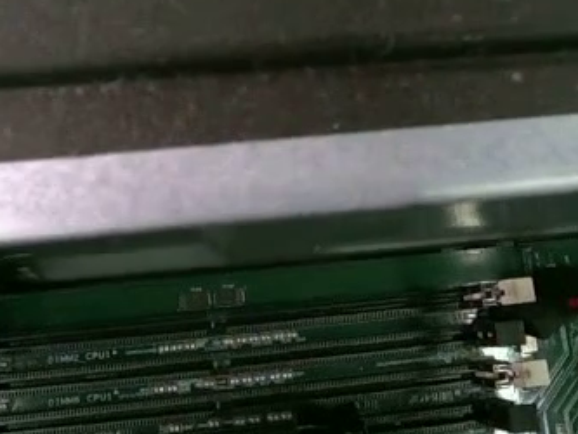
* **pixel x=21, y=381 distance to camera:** 0.18 metres
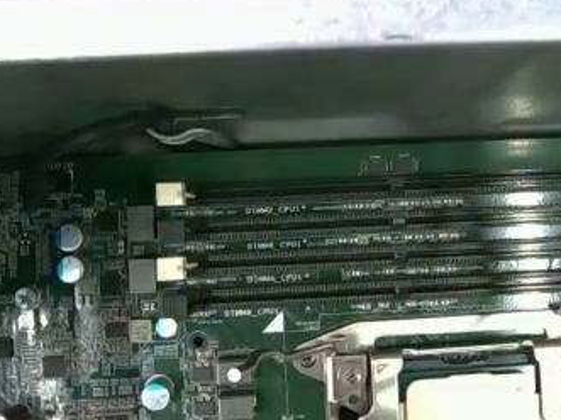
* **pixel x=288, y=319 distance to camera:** 0.20 metres
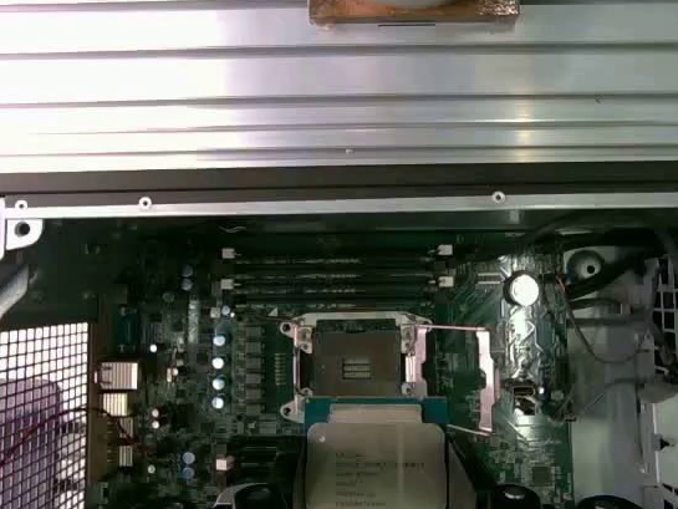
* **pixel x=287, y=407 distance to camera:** 0.33 metres
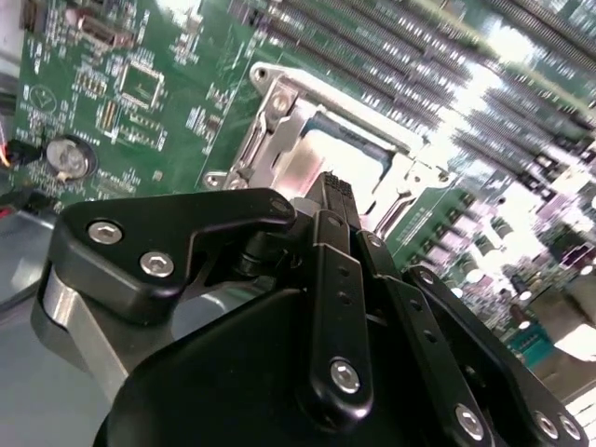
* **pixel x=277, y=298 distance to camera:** 0.09 metres
